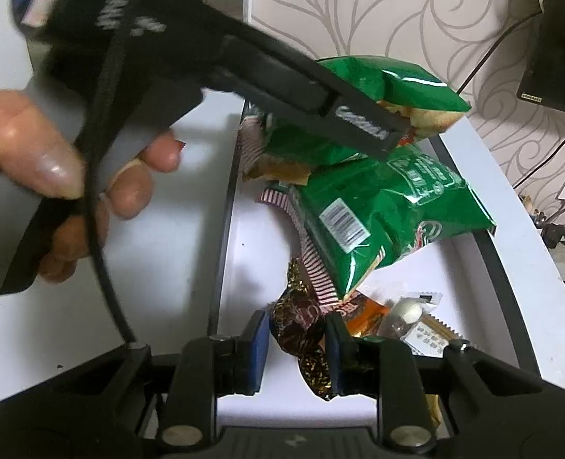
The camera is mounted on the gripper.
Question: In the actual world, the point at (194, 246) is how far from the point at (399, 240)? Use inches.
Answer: 5.6

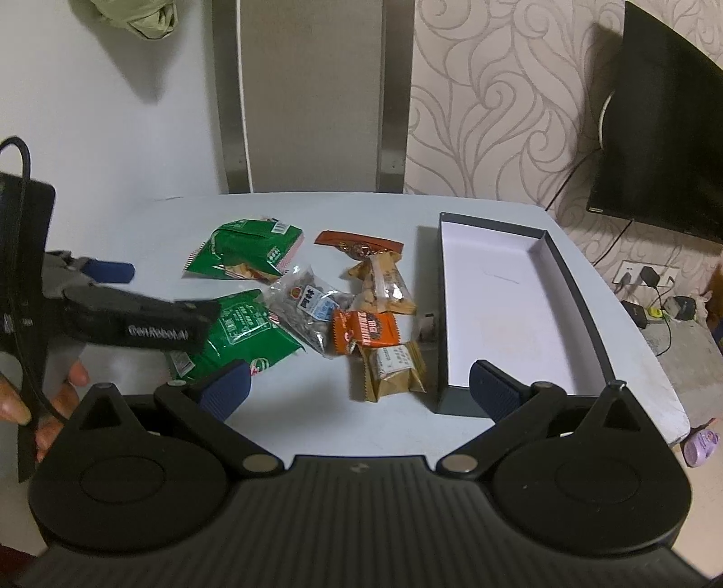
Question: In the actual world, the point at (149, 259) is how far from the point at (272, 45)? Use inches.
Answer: 17.5

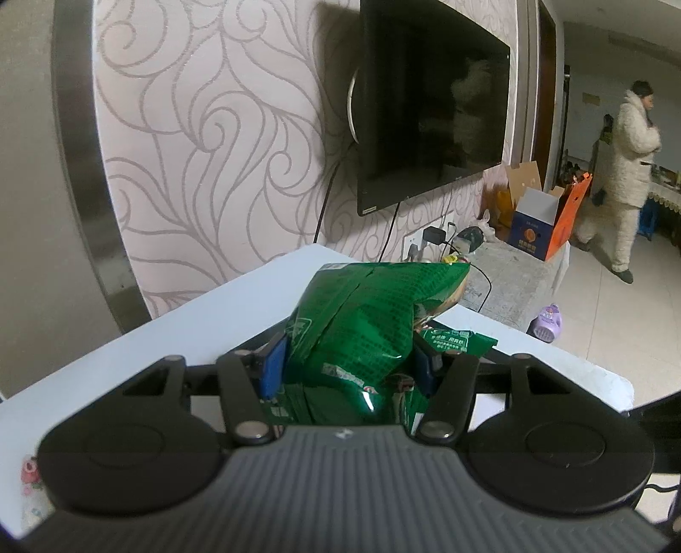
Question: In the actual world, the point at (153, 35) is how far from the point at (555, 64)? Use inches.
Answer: 126.9

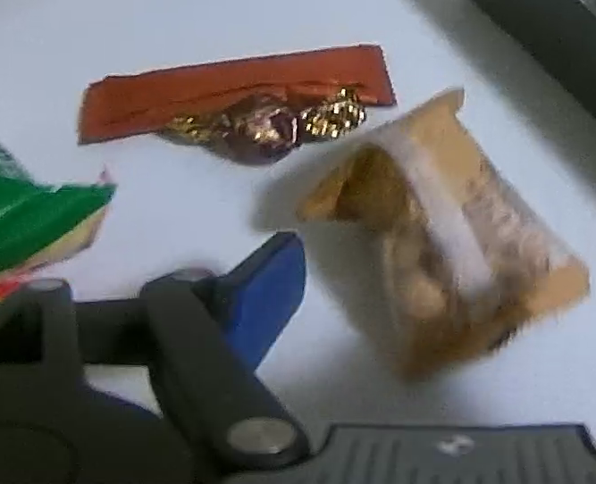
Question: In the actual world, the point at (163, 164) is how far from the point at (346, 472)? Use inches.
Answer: 7.3

